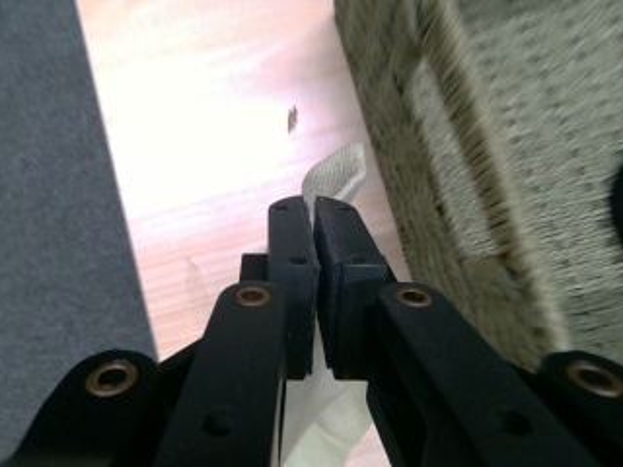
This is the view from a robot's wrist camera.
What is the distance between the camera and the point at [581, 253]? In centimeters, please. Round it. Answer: Around 24 centimeters
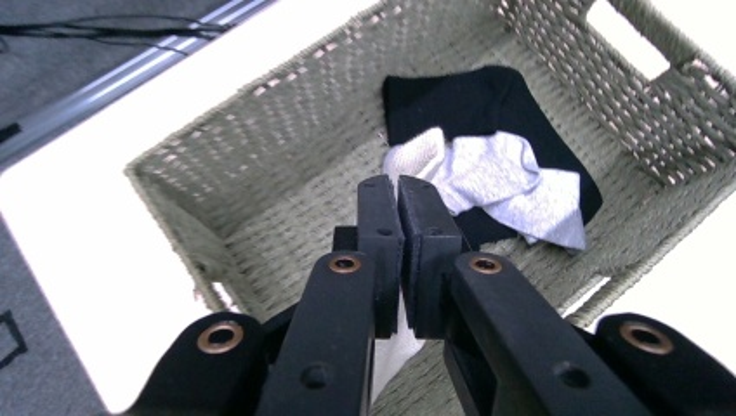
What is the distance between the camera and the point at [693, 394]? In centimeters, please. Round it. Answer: Around 5 centimeters
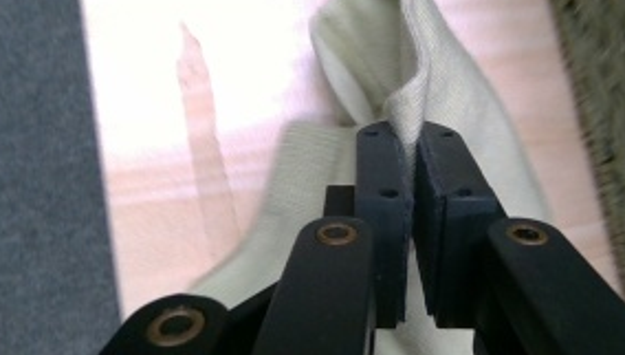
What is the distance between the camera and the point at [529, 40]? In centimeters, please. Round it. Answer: Around 15 centimeters
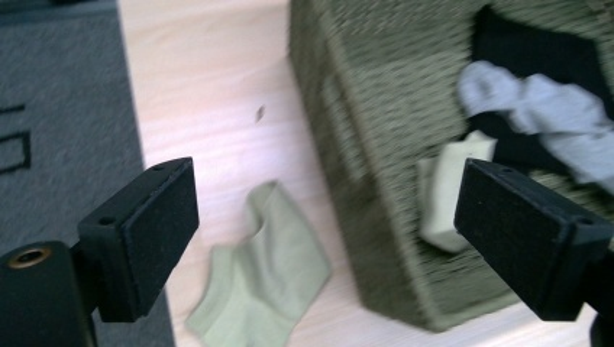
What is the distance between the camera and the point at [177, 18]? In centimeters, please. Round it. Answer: Around 33 centimeters
